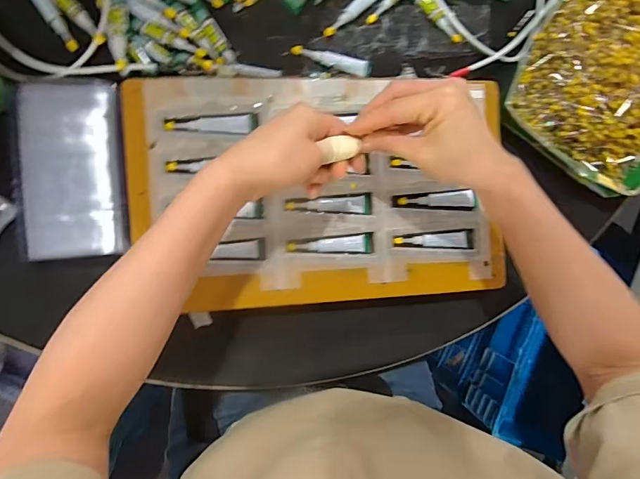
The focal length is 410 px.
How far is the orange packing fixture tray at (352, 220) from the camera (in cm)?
41.5
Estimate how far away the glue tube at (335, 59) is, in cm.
44.6
